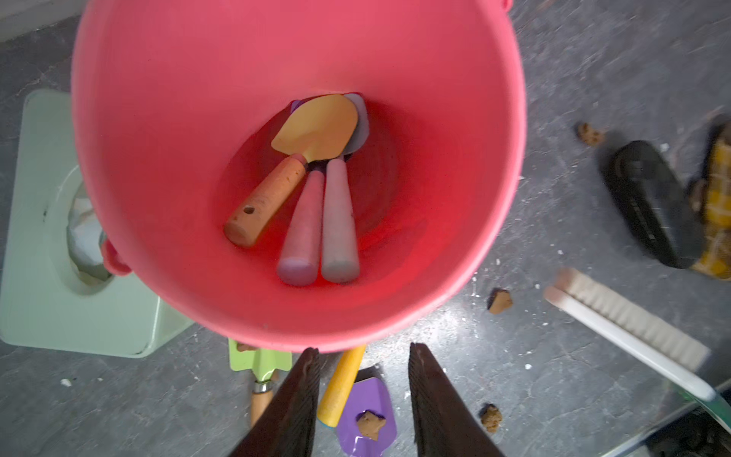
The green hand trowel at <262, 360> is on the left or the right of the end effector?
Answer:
left
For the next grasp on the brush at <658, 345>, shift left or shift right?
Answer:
right
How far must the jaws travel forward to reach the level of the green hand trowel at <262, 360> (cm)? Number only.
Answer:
12.5
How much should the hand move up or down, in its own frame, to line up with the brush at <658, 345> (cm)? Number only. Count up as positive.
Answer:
-4.4
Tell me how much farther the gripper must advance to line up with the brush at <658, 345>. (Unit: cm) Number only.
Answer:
4.1
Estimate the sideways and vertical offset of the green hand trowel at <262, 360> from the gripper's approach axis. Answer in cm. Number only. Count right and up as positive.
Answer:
-11.3, -17.3
